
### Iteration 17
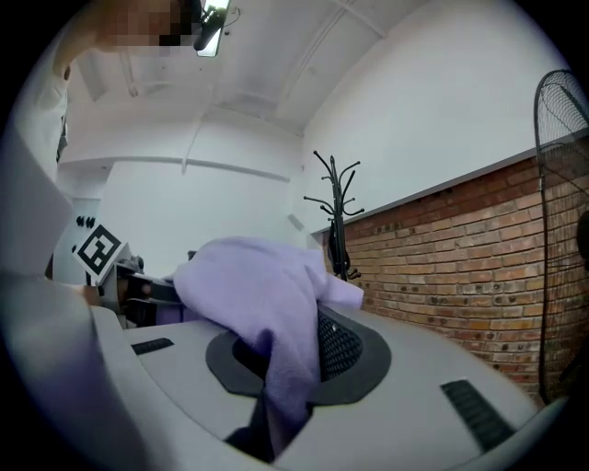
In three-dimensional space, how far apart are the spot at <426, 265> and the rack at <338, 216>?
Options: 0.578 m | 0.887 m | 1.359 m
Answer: 0.578 m

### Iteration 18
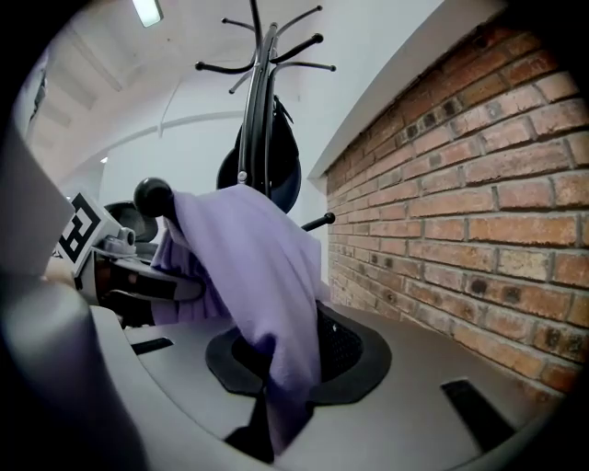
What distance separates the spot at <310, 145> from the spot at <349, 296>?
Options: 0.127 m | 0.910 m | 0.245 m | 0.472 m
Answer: 0.910 m
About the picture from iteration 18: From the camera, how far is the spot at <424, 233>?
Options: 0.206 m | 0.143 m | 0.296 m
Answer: 0.296 m
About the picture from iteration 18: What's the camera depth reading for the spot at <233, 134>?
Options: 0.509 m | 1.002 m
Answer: 1.002 m
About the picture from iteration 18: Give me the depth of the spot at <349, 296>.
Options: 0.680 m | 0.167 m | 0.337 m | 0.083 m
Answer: 0.680 m
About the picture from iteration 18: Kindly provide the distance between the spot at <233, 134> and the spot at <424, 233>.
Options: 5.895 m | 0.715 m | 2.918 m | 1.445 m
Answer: 1.445 m
